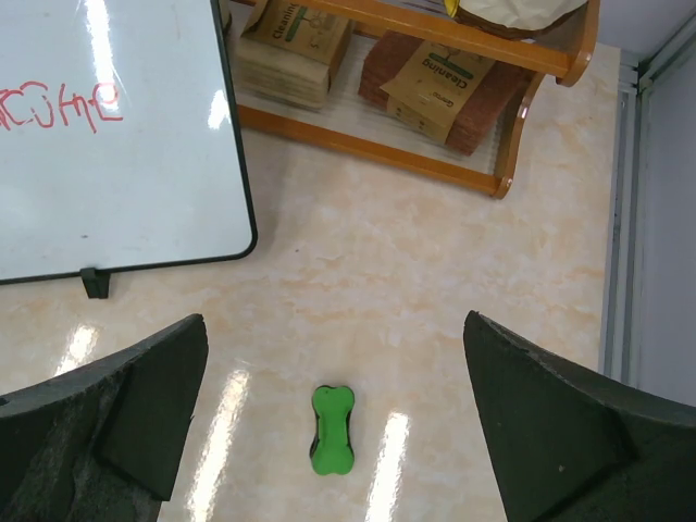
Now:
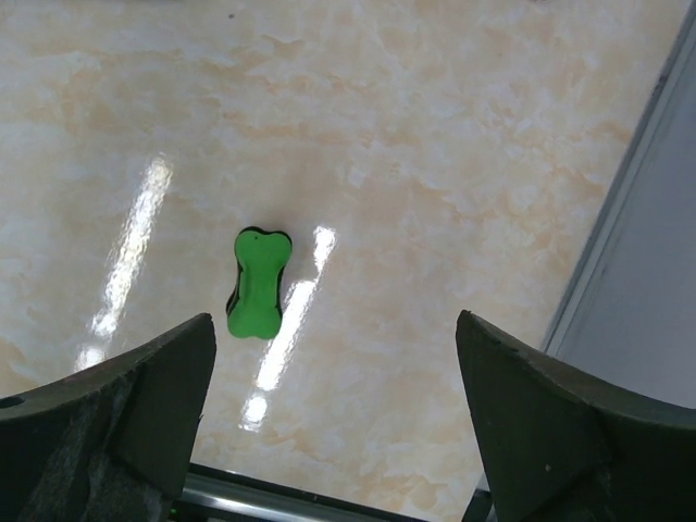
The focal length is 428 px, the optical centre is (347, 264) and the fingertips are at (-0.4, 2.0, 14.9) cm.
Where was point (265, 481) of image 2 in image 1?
out of view
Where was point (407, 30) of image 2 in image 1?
[411, 236]
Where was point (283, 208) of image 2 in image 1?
[344, 368]
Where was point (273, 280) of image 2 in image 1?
[342, 422]
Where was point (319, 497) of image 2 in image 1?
out of view
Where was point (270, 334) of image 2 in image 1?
[345, 469]
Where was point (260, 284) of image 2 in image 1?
[334, 427]
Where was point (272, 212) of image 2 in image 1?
[336, 373]
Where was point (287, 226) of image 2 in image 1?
[349, 382]
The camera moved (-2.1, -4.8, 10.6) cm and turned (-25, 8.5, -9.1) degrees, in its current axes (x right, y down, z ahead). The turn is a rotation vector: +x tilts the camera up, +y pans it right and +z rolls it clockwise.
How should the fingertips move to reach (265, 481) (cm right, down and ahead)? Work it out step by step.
Match in image 1: out of view, so can't triangulate
Estimated depth ≈ 32.9 cm
Right of the camera ≈ -6.4 cm
Down from the camera ≈ 16.8 cm
From the fingertips = (right, down, depth) − fingertips = (-6.4, 16.8, 32.9) − (-0.4, 2.0, 14.9) = (-6.0, 14.8, 18.0) cm
Would the fingertips close on that exact spot? no
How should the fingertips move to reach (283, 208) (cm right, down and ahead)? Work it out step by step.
Match in image 1: (344, 368)
Lens distortion: small
Corrected for the turn = (344, 368) rotated by (25, -8.5, 9.1) degrees = (278, 172)
Shift in y = 172 − 208 = -36 px
Pixels from centre = 172 − 264 = -92 px
Depth = (focal length × move down − pixels from centre × move ahead) ÷ shift = (428 × (-4.8) − (-92) × 10.6) ÷ (-36) = (-2054.4 − (-975.2)) ÷ (-36) = -1079.2 ÷ (-36) = 30.0 cm
Right of the camera = (x − centre x) × depth ÷ focal length = (283 − 347) × 30.0 ÷ 428 = -4.5 cm
Down from the camera = (y − centre y) × depth ÷ focal length = (208 − 264) × 30.0 ÷ 428 = -3.9 cm
From the fingertips = (right, down, depth) − fingertips = (-4.5, -3.9, 30.0) − (-0.4, 2.0, 14.9) = (-4.1, -5.9, 15.1) cm
Would the fingertips close on that exact spot? no
